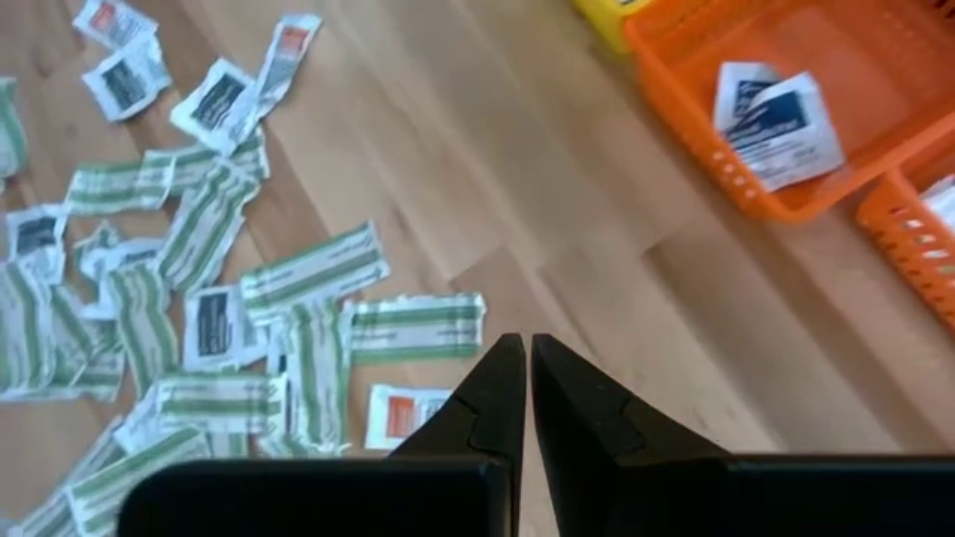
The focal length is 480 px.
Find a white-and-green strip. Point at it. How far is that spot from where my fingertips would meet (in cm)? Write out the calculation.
Where the fingertips would meet: pixel (534, 350), depth ≈ 10.9 cm
White-and-green strip: pixel (343, 266), depth ≈ 27.6 cm
Forward = object depth - fingertip depth = 27.6 - 10.9 = 16.7 cm
Right of the fingertips ≈ -9.3 cm
Down from the fingertips ≈ -1.9 cm
Straight-line distance = sqrt(forward^2 + right^2 + down^2) = sqrt(16.7^2 + (-9.3)^2 + (-1.9)^2) = 19.2 cm
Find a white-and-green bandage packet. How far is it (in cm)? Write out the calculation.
Position in the image: (406, 327)
Opposite edges: (351, 332), (482, 323)
Size in pixels = sqrt((482 - 351)^2 + (332 - 323)^2) = 131 px
Actual size ≈ 7.4 cm
Distance = focal length * actual size / size in pixels = 480 * 7.4 / 131 = 27.1 cm
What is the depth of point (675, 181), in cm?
24.9
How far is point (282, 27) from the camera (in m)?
0.311
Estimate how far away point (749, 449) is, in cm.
22.4
